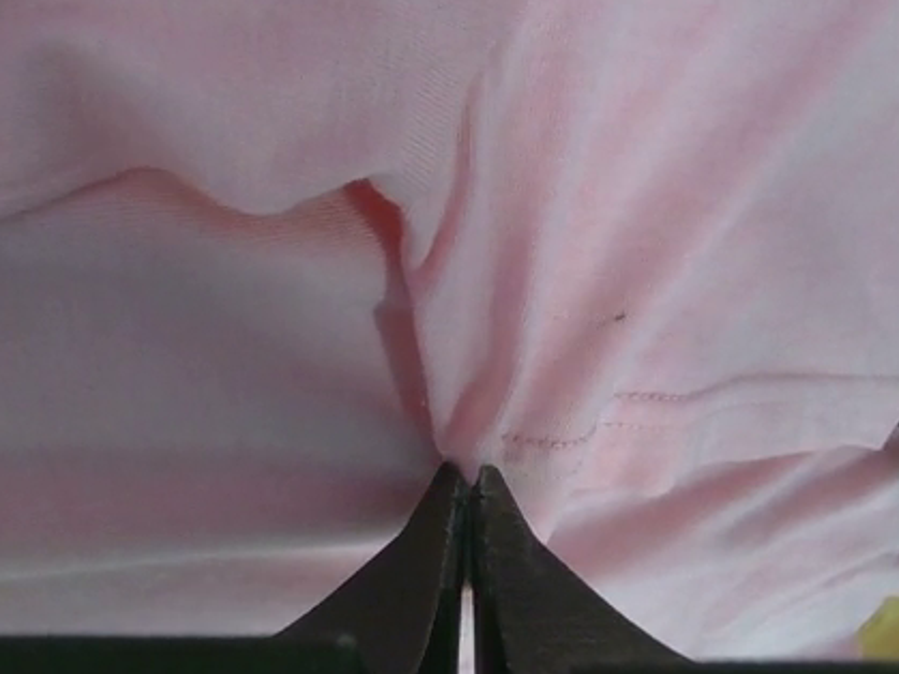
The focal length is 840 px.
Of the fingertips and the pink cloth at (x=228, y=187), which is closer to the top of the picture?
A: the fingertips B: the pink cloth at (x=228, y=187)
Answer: B
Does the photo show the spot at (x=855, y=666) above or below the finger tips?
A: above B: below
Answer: B
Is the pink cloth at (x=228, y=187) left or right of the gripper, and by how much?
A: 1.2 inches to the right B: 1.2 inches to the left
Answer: B
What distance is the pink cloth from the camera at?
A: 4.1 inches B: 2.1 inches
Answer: A
